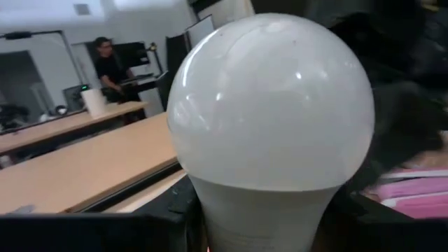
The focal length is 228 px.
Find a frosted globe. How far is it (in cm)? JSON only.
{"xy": [269, 105], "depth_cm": 6.0}
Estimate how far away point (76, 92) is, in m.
2.748
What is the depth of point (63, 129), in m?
1.837
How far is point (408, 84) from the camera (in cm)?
13.0
